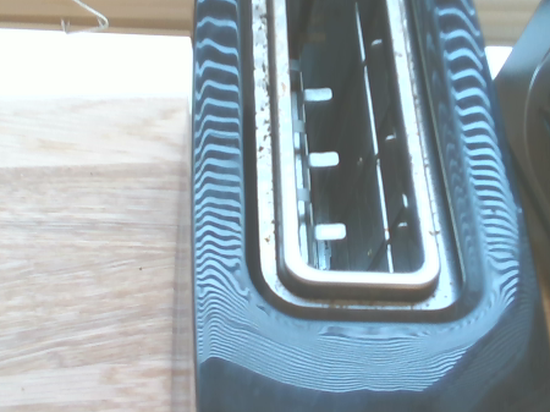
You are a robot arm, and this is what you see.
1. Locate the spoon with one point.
No spoon in view, so I can't say.
2. Please determine how far apart pixel x=410, y=115 and pixel x=59, y=23 are. Answer in centimetres. Reply in plain English.
The distance of pixel x=410, y=115 from pixel x=59, y=23 is about 24.9 cm.
3. Tell me: pixel x=218, y=251 or pixel x=367, y=94, which is nearer the camera? Reply in plain English.
Comparing how far pixel x=218, y=251 and pixel x=367, y=94 are from the camera, the nearer is pixel x=218, y=251.
